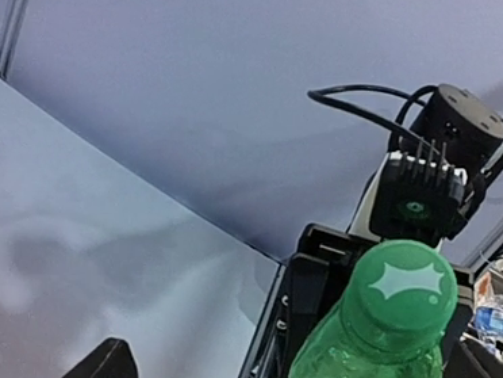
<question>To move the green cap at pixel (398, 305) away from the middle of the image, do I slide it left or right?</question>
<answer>right</answer>
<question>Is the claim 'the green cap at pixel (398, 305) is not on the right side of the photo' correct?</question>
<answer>no</answer>
